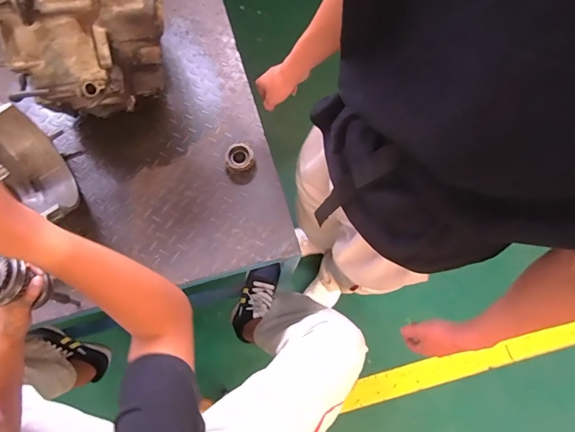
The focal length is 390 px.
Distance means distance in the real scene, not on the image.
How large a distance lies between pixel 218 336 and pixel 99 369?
39.7cm

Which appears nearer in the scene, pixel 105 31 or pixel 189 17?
pixel 105 31

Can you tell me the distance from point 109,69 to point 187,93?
0.848 feet

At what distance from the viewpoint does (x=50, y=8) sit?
603mm

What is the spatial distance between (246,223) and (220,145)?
19.6 cm

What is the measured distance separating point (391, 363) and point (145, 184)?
1.033 meters

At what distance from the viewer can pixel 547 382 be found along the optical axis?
1644 millimetres

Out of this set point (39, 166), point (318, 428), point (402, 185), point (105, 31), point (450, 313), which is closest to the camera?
point (402, 185)

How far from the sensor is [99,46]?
64.2 cm

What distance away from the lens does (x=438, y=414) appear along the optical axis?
160.9 centimetres

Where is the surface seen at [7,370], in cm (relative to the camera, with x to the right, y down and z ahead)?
(-46.2, 25.5, 60.6)

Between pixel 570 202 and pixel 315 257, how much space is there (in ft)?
3.868

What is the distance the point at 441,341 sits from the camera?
0.630 m

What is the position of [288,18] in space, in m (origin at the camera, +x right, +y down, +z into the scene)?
(0.001, -0.865, 1.723)

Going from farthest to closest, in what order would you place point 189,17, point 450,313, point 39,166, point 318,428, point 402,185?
point 450,313, point 189,17, point 39,166, point 318,428, point 402,185

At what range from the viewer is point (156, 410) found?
0.430 meters

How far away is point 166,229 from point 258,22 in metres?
1.264

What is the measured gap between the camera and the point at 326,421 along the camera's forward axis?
0.741m

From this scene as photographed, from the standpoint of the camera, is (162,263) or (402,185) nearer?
(402,185)

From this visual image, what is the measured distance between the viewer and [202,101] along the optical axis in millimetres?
911

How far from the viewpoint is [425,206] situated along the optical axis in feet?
1.595

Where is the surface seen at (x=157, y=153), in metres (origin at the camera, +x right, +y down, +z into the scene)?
(-0.303, -0.145, 0.882)

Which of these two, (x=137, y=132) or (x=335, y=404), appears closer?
(x=335, y=404)
